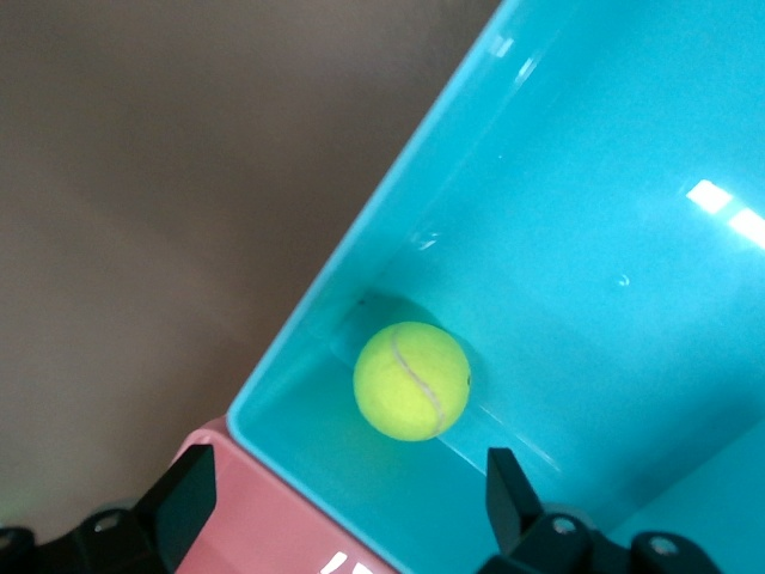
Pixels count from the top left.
What would you say the width of the ball is? (Unit: inches) Roughly is fine. Write numbers in words.
=> Three inches.
